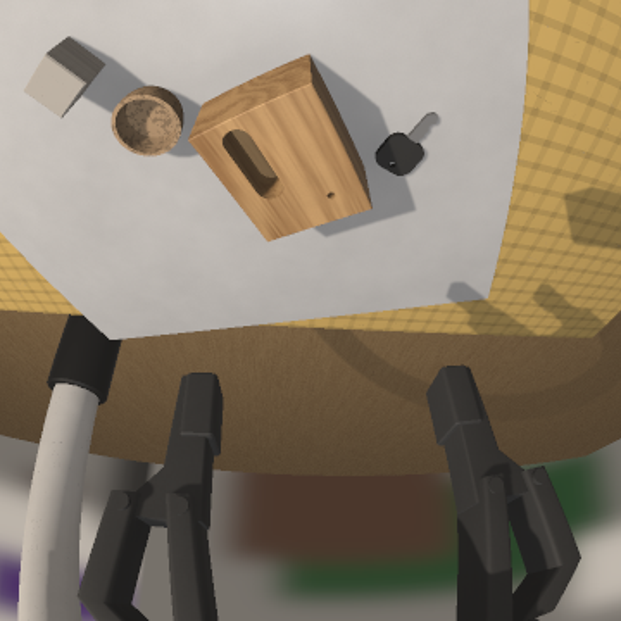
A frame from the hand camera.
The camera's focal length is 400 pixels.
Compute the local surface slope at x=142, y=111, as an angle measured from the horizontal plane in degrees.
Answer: roughly 0°
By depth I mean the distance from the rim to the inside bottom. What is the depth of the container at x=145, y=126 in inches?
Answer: roughly 0.5 in
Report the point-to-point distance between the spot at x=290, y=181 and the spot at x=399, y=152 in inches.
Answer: roughly 2.7 in
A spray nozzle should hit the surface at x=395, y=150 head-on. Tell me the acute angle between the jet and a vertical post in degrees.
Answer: roughly 1°
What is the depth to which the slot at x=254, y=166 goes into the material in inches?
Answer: roughly 0.7 in
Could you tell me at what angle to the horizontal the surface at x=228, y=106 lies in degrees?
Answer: roughly 90°
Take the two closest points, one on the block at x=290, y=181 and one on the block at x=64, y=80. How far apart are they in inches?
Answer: roughly 2.2 in
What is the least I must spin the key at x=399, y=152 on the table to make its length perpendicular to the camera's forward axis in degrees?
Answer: roughly 59°
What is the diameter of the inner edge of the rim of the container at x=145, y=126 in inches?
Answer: roughly 1.3 in
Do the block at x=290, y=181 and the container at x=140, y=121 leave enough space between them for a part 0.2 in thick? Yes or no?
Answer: yes
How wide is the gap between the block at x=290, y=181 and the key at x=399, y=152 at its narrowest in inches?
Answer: roughly 0.3 in
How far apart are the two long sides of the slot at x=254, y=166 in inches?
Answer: roughly 0.5 in
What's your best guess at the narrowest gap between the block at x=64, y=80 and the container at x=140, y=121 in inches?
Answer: roughly 0.7 in
